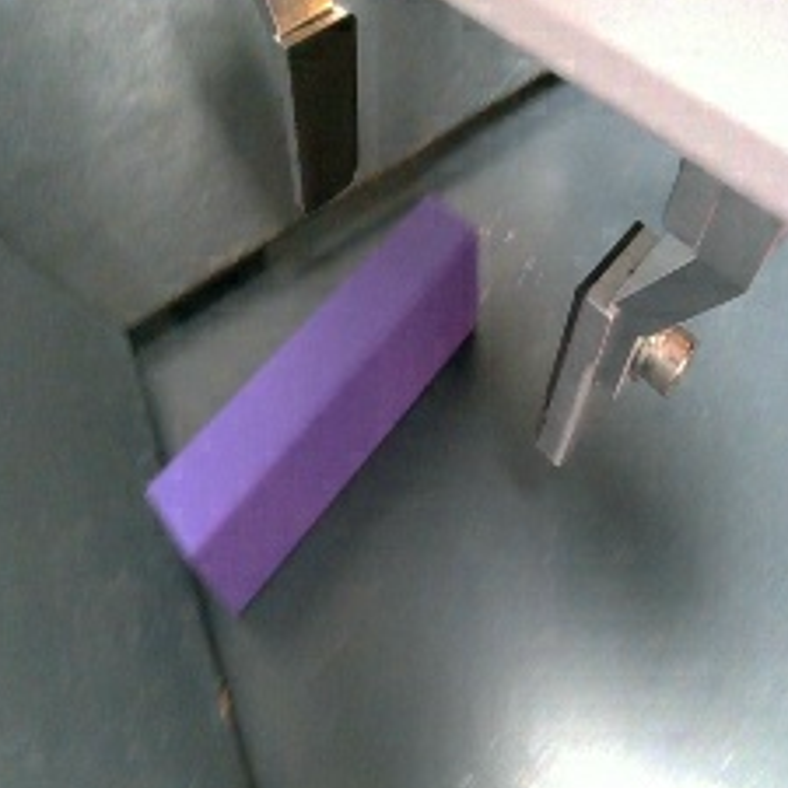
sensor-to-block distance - 13cm
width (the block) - 4cm
